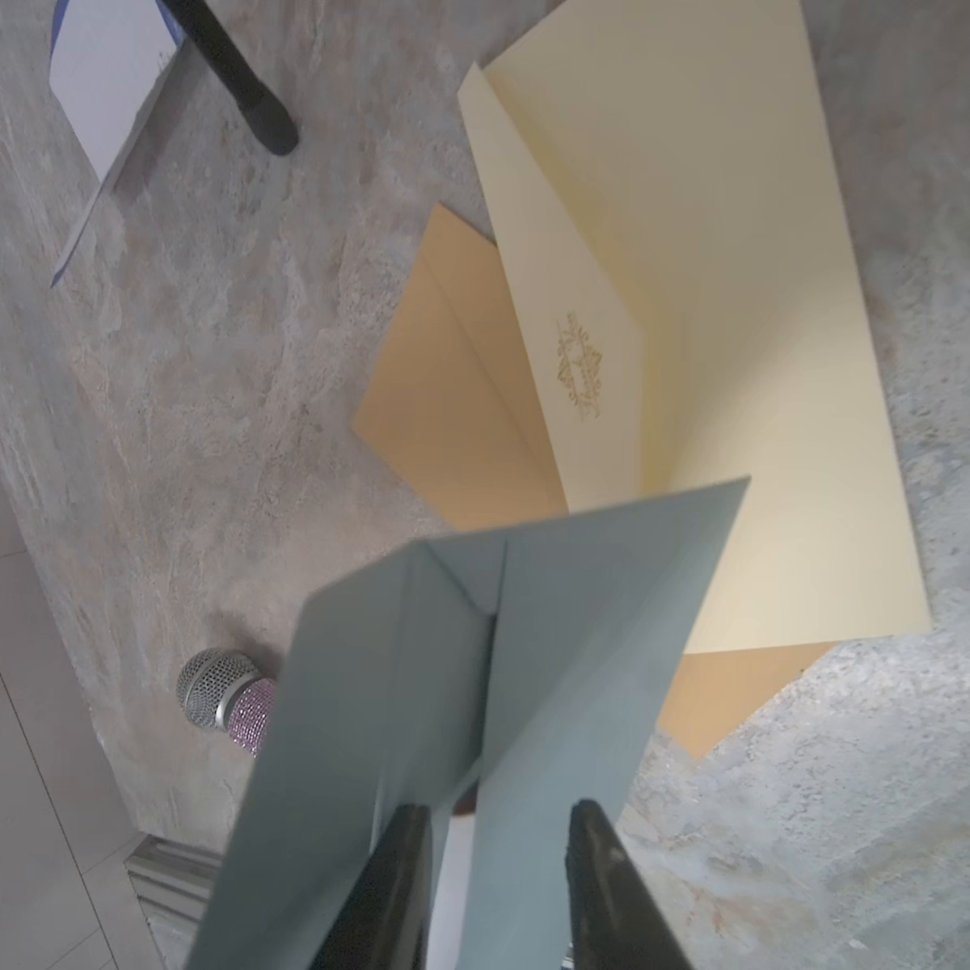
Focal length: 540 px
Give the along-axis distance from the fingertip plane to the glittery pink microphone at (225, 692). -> Approximately 201 mm.
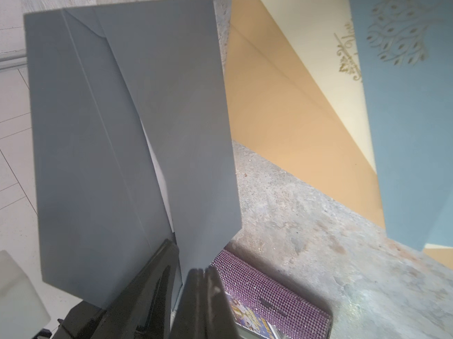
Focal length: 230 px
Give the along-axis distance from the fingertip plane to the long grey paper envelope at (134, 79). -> Approximately 76 mm.
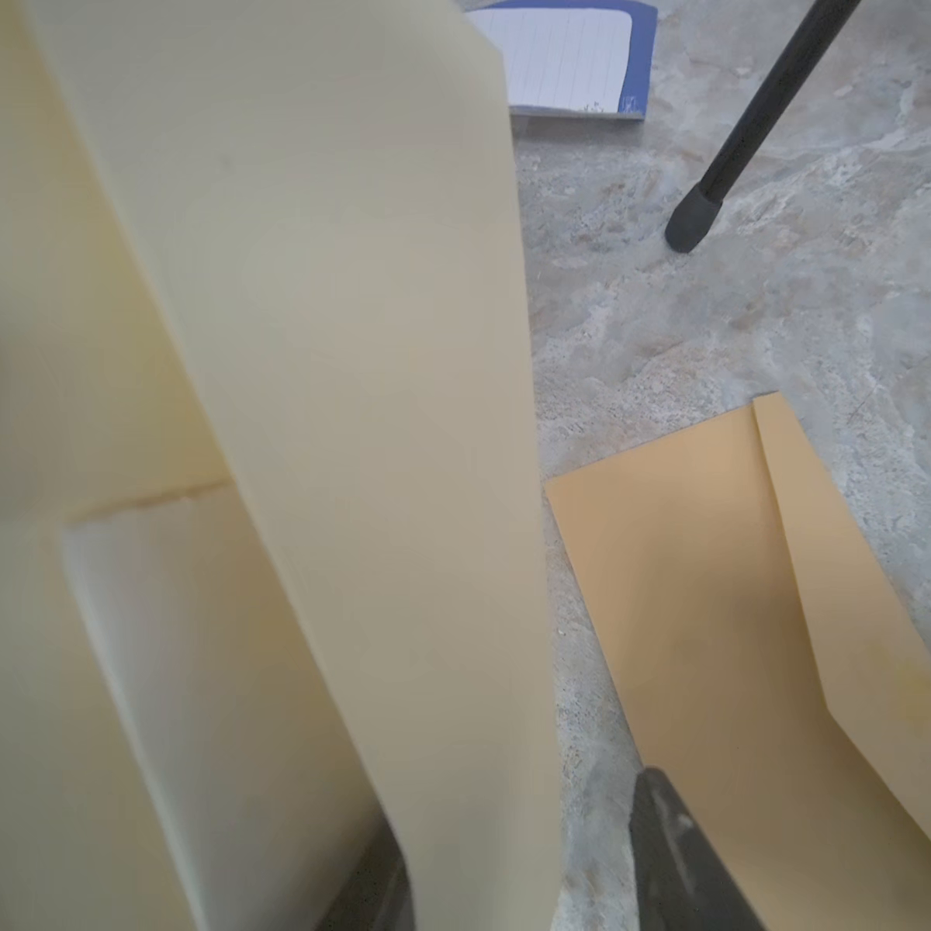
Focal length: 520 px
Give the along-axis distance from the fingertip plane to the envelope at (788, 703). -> Approximately 77 mm.
